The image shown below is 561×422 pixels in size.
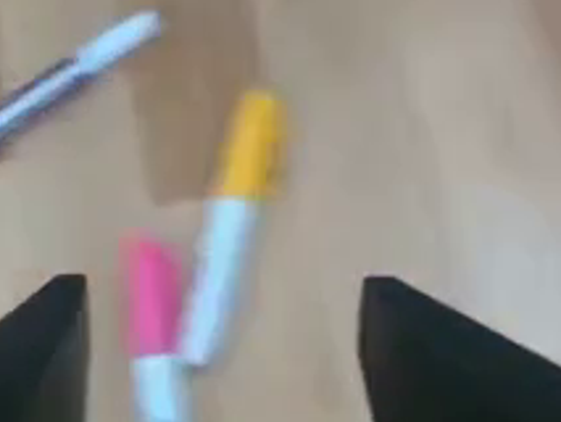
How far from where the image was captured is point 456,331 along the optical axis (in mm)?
93

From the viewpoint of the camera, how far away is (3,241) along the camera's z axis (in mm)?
270

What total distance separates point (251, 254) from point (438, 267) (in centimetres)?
5.6

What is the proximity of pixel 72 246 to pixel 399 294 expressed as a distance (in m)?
0.185

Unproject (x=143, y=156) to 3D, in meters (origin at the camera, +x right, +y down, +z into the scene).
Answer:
(-0.046, -0.018, 0.277)

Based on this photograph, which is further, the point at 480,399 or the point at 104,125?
the point at 104,125

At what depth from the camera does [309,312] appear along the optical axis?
0.865ft

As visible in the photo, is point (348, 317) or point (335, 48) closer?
point (348, 317)

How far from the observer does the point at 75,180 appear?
0.275 meters

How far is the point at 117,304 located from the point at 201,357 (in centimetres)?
3.2

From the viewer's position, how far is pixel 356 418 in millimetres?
256

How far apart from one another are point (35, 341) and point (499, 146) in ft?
0.711

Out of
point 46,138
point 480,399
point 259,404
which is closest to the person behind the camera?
point 480,399

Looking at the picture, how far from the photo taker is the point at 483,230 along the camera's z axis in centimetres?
27.0

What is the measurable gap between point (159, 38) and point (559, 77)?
5.09 inches

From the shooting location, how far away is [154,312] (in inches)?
9.98

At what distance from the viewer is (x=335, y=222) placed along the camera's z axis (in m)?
0.271

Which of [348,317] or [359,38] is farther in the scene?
[359,38]

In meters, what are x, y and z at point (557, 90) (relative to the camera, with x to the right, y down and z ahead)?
(0.085, -0.038, 0.282)

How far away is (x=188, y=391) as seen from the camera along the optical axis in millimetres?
257

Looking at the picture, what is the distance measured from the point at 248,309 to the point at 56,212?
0.229ft

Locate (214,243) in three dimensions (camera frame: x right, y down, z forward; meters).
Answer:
(-0.021, 0.010, 0.261)

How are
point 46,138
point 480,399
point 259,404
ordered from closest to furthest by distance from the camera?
point 480,399, point 259,404, point 46,138
